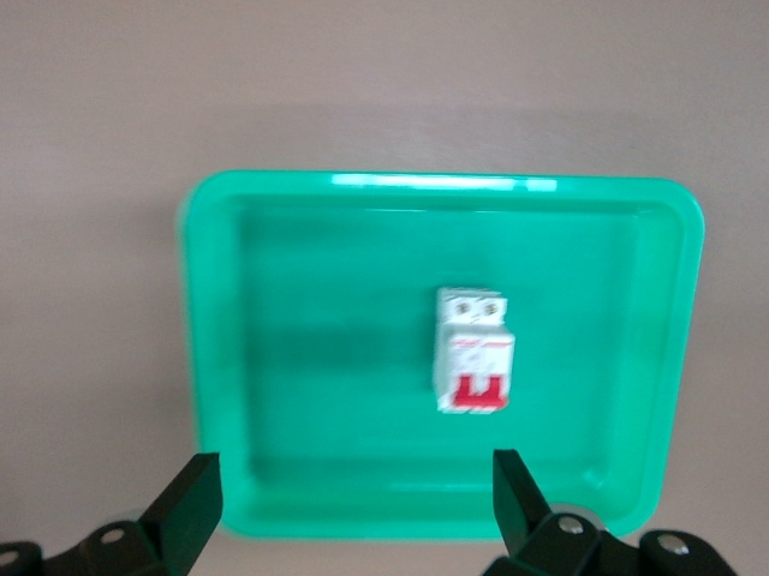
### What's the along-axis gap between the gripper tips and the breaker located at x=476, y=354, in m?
0.112

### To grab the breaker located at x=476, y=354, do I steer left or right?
right

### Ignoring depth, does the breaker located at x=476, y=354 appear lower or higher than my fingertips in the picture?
higher

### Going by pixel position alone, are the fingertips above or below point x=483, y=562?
above

